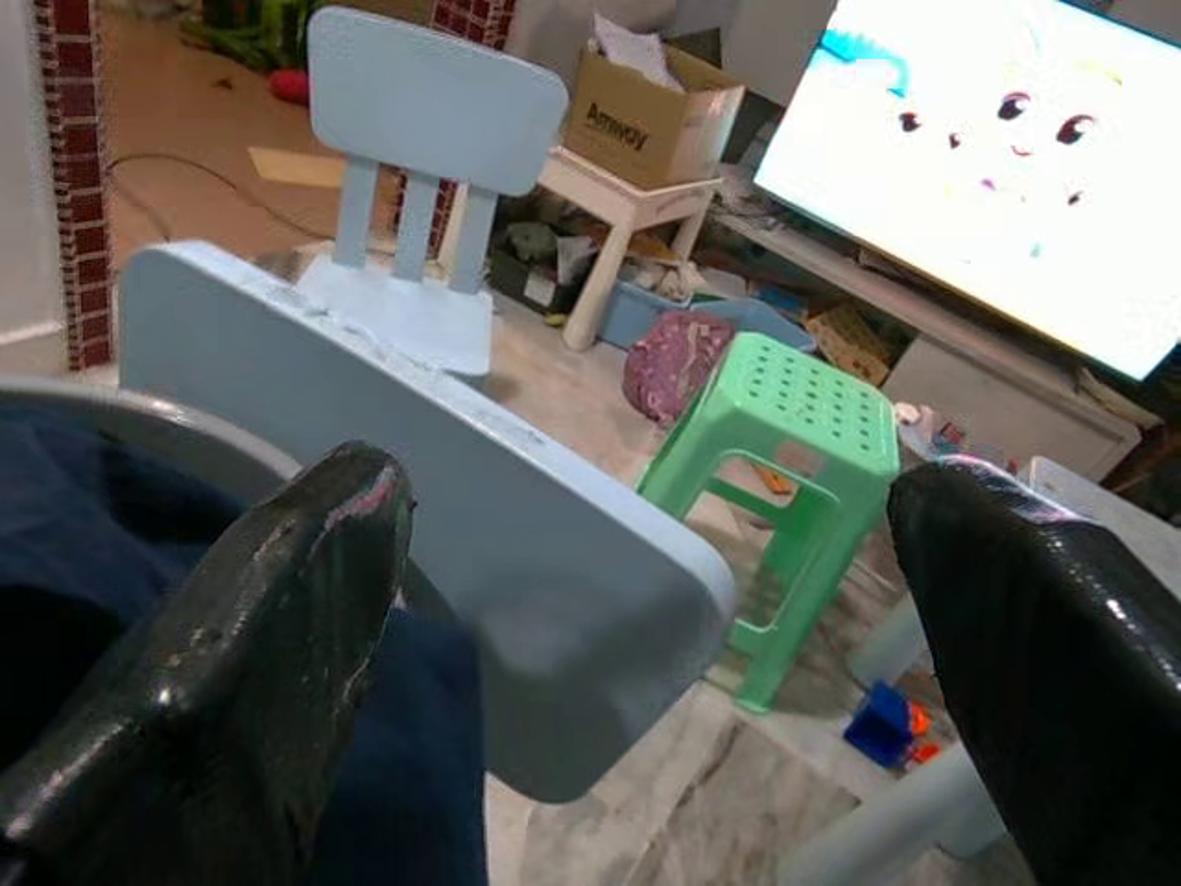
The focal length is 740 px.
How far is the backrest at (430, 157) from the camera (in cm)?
96.5
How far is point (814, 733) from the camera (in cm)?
101.8
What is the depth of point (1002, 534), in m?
0.076
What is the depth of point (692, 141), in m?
1.496
